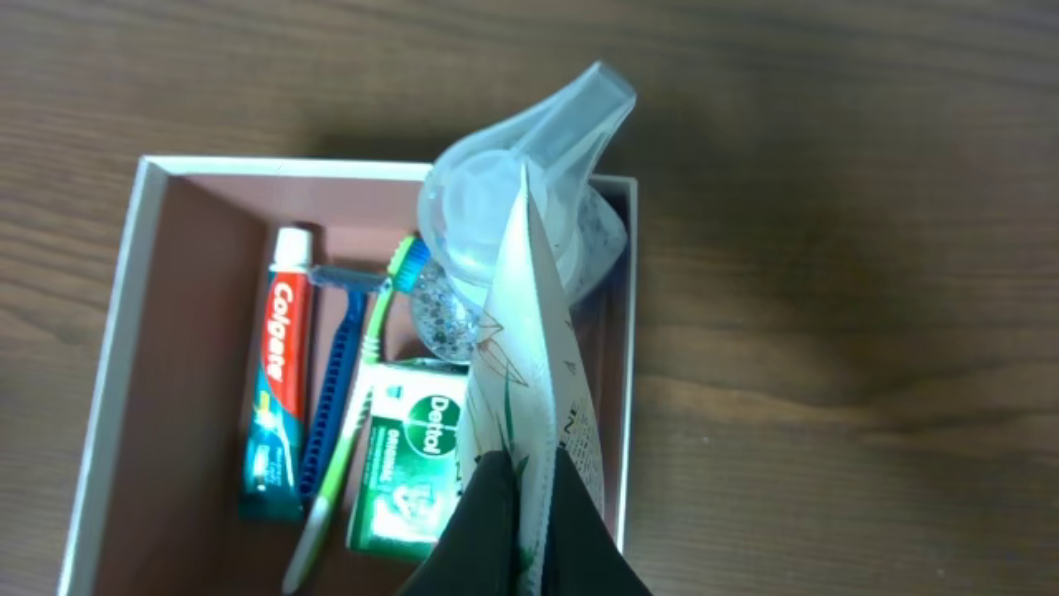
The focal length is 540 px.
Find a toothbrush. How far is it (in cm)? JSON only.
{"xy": [358, 406], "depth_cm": 26.9}
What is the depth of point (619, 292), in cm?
19.9
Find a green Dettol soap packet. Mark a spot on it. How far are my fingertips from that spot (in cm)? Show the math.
Where the fingertips would meet: pixel (523, 493), depth ≈ 9.5 cm
Green Dettol soap packet: pixel (409, 480), depth ≈ 24.0 cm
Ahead = object depth - fingertip depth = 24.0 - 9.5 = 14.5 cm
Right of the fingertips ≈ -5.1 cm
Down from the fingertips ≈ 4.8 cm
Straight-line distance = √(ahead² + right² + down²) = √(14.5² + (-5.1)² + 4.8²) = 16.1 cm
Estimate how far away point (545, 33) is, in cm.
30.4
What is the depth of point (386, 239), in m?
0.285
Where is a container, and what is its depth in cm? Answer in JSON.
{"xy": [159, 540], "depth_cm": 22.6}
